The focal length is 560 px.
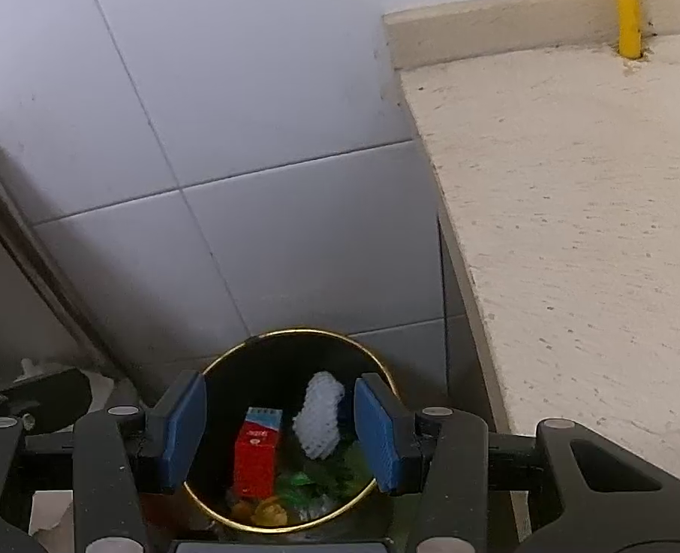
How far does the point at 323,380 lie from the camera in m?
0.616

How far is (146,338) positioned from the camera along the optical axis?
2.105ft

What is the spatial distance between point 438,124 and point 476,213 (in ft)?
0.289

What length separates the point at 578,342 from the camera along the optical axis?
228mm

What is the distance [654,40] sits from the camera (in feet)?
1.242

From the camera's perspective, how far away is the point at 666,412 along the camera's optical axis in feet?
0.644

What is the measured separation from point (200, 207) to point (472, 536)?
1.564ft

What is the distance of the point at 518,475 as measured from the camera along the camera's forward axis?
0.089m

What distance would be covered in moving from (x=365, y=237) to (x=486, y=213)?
0.863 feet

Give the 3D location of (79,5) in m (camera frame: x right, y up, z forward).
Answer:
(-0.191, 0.203, 0.351)

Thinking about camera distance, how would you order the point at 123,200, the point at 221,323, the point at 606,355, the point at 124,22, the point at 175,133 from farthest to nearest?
the point at 221,323 → the point at 123,200 → the point at 175,133 → the point at 124,22 → the point at 606,355

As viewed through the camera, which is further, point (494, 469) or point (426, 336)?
point (426, 336)

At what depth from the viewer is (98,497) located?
6.5 centimetres

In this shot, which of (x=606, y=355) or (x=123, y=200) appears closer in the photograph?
(x=606, y=355)

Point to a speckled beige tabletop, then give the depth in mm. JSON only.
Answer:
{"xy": [660, 230], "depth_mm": 257}

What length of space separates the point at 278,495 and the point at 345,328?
0.205 m

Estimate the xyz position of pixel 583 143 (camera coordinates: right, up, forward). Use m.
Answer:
(0.151, 0.079, 0.314)

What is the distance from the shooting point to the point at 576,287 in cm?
24.8
